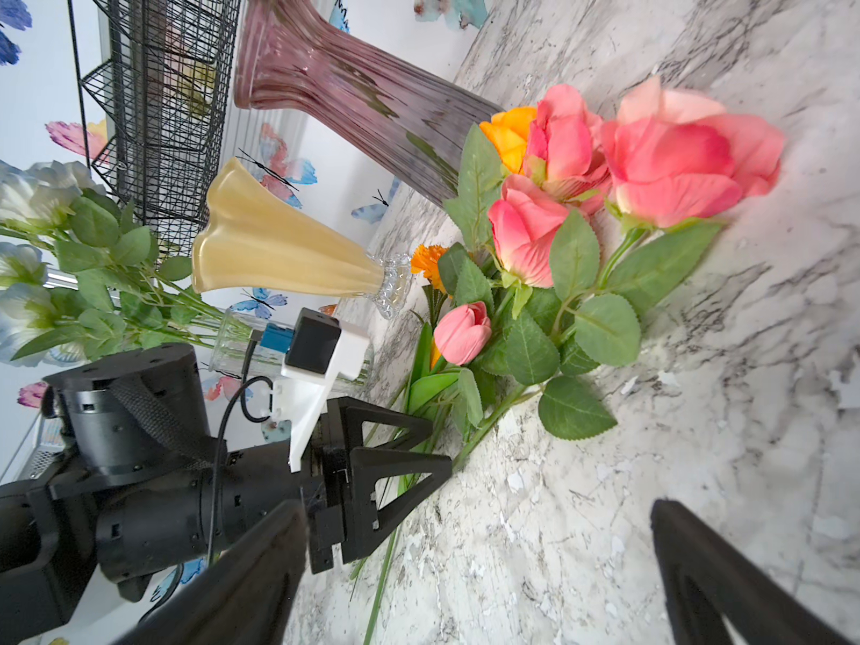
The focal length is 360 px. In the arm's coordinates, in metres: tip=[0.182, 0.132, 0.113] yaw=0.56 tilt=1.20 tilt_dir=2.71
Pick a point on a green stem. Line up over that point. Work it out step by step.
Green stem: at (508, 404)
Spot straight below the gripper: (689, 517)
Error right in the image: about -0.112 m
Error up in the image: about 0.064 m
Image right, in the arm's axes = (cos(yaw), sin(yaw)) = (cos(0.56), sin(0.56)) = (0.847, 0.531)
Image up, in the arm's axes = (-sin(yaw), cos(yaw)) = (-0.531, 0.847)
Move = error right * image right + error up * image up = -0.112 * (0.847, 0.531) + 0.064 * (-0.531, 0.847) = (-0.129, -0.005) m
Target = tip + move = (0.182, 0.132) + (-0.129, -0.005) = (0.053, 0.127) m
Length of the move = sqrt((-0.129)^2 + (-0.005)^2) = 0.129 m
Already lined up (within 0.02 m)? 0.129 >= 0.02, so no
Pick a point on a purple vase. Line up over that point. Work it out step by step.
Purple vase: at (404, 115)
Spot straight below the gripper: (689, 517)
Error right in the image: about -0.108 m
Error up in the image: about 0.266 m
Image right, in the arm's axes = (cos(yaw), sin(yaw)) = (cos(0.56), sin(0.56)) = (0.847, 0.531)
Image up, in the arm's axes = (-sin(yaw), cos(yaw)) = (-0.531, 0.847)
Move = error right * image right + error up * image up = -0.108 * (0.847, 0.531) + 0.266 * (-0.531, 0.847) = (-0.233, 0.168) m
Target = tip + move = (0.182, 0.132) + (-0.233, 0.168) = (-0.051, 0.300) m
Length of the move = sqrt((-0.233)^2 + 0.168^2) = 0.287 m
Already lined up (within 0.02 m)? 0.287 >= 0.02, so no
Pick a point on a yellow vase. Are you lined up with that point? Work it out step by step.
Yellow vase: at (260, 245)
Spot straight below the gripper: (689, 517)
Error right in the image: about -0.298 m
Error up in the image: about 0.228 m
Image right, in the arm's axes = (cos(yaw), sin(yaw)) = (cos(0.56), sin(0.56)) = (0.847, 0.531)
Image up, in the arm's axes = (-sin(yaw), cos(yaw)) = (-0.531, 0.847)
Move = error right * image right + error up * image up = -0.298 * (0.847, 0.531) + 0.228 * (-0.531, 0.847) = (-0.373, 0.035) m
Target = tip + move = (0.182, 0.132) + (-0.373, 0.035) = (-0.191, 0.167) m
Length of the move = sqrt((-0.373)^2 + 0.035^2) = 0.375 m
Lined up (within 0.02 m)? 0.375 >= 0.02, so no
